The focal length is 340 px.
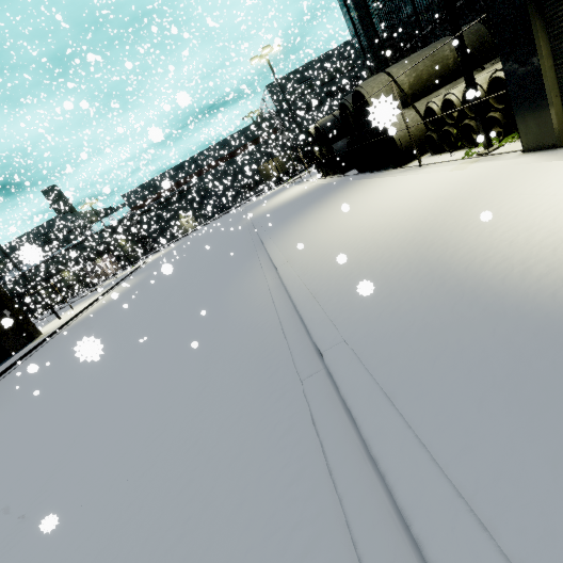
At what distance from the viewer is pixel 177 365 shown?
7.14 m

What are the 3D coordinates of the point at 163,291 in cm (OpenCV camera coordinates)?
(-579, 53, 1694)

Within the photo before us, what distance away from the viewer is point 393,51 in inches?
967

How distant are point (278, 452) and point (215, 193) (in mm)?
64734

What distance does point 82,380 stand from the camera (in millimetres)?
9785

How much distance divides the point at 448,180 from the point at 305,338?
237 inches

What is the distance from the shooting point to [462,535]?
1806mm

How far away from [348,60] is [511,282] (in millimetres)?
70125

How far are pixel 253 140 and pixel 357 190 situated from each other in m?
54.2

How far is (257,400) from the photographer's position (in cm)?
450

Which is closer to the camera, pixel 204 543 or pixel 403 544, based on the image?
pixel 403 544

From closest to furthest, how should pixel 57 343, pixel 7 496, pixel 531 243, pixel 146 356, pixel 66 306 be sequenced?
1. pixel 531 243
2. pixel 7 496
3. pixel 146 356
4. pixel 57 343
5. pixel 66 306

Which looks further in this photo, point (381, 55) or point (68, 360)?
point (381, 55)

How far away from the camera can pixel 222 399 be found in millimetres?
4993

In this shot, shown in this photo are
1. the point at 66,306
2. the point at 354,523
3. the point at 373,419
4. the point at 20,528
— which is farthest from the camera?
the point at 66,306

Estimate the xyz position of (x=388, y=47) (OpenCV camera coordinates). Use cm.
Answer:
(770, -1673, 2490)

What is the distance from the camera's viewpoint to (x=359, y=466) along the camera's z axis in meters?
2.76

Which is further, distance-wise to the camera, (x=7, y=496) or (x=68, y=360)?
(x=68, y=360)

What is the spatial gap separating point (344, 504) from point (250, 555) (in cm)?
87

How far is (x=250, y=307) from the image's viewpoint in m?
8.15

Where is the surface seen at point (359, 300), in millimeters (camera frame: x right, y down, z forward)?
(1169, 284, 5042)

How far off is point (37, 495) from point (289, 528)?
15.4 ft

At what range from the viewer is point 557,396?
89.7 inches
